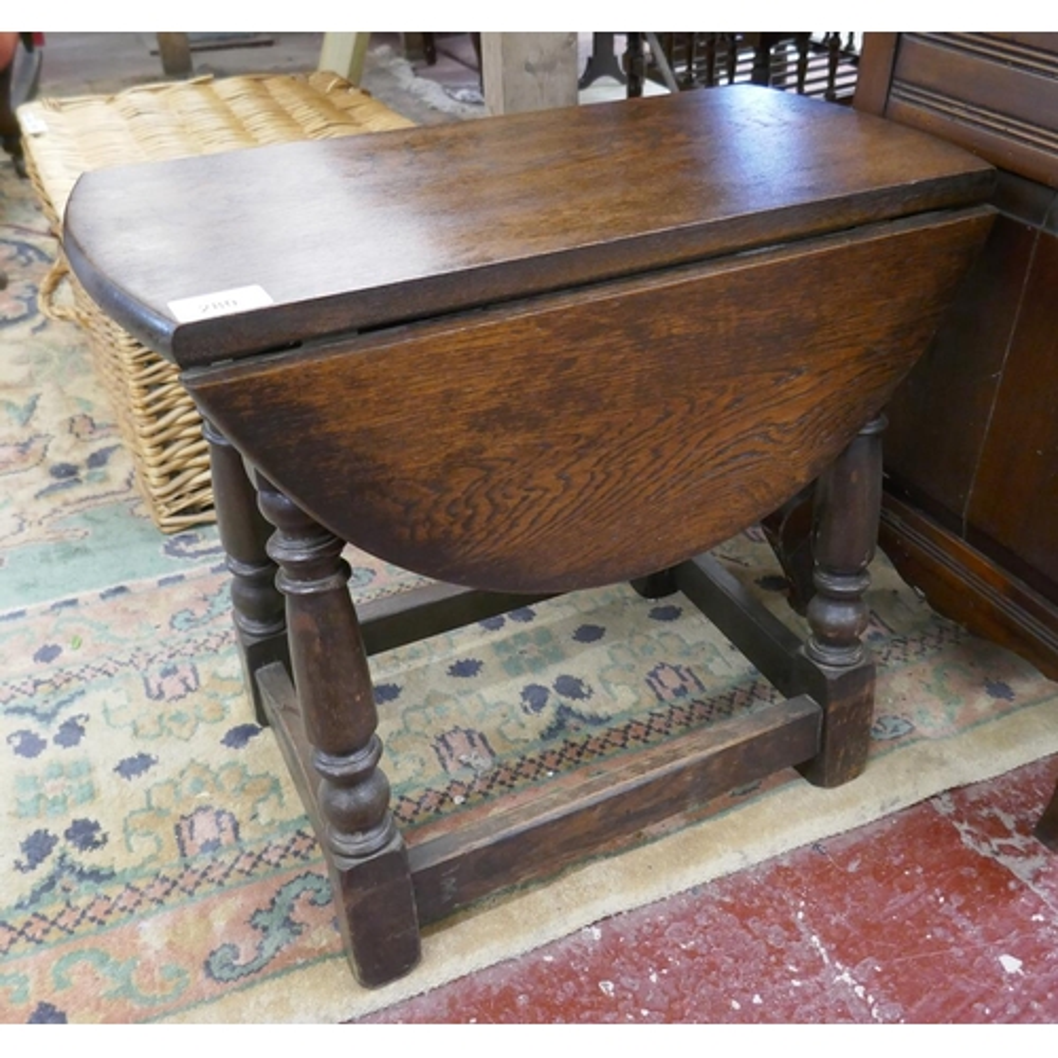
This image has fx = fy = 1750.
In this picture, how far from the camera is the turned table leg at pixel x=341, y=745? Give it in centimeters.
Maybe 119 cm.

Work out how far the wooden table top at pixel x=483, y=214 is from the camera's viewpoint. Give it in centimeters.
114 cm from the camera.

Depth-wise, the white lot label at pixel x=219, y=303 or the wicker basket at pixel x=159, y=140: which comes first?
The white lot label is nearer.

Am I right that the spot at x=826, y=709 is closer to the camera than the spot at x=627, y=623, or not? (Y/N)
Y

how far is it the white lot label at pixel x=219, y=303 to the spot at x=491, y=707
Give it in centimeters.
I'd say 60 cm.

